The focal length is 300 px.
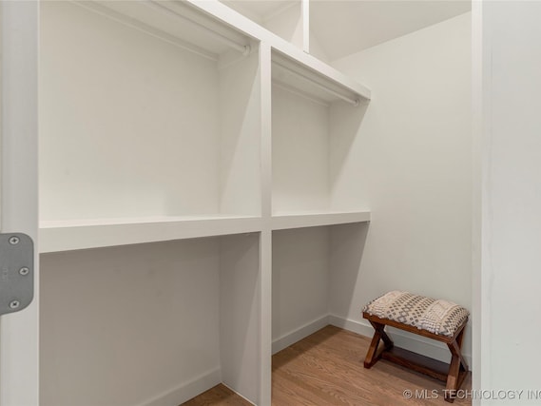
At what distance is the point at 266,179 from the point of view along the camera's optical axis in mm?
1526

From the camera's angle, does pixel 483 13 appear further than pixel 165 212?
No

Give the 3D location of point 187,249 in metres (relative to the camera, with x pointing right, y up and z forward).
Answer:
(-0.46, -0.26, 1.63)

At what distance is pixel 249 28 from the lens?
1430 millimetres

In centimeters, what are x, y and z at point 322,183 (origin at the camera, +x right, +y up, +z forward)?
(44, 17, 249)

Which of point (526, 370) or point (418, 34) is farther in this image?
point (418, 34)

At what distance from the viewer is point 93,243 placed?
1.00m

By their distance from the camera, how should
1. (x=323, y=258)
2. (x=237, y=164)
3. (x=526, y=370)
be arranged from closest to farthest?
(x=526, y=370)
(x=237, y=164)
(x=323, y=258)

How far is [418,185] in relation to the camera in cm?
206

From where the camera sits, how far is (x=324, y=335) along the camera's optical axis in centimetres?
234

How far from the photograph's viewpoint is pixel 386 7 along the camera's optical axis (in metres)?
1.99

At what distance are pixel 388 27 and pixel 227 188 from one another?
5.43 feet

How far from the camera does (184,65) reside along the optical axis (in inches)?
63.4

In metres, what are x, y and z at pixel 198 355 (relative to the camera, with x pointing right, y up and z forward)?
(-0.41, -0.86, 1.67)

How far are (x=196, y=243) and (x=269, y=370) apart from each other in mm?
770

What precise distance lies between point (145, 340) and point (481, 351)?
1.51 metres

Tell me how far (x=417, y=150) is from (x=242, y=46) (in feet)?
4.49

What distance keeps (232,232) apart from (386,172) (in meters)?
1.39

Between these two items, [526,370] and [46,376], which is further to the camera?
[46,376]

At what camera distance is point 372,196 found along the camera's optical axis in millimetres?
2294

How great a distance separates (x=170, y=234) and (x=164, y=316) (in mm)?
599

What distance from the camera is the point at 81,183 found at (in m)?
1.26

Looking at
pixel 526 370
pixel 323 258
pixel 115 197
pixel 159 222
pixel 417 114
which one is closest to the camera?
pixel 526 370
